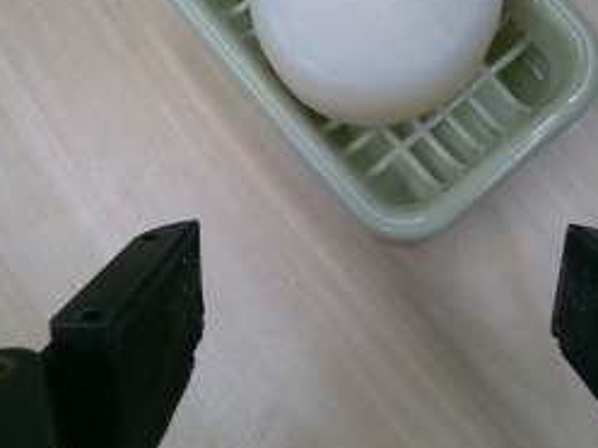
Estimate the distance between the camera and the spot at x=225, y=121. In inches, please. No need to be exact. 7 inches
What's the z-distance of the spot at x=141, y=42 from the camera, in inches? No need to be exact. 7 inches
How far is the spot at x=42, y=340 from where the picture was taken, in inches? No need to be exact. 8 inches
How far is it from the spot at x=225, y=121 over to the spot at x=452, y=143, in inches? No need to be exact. 3 inches
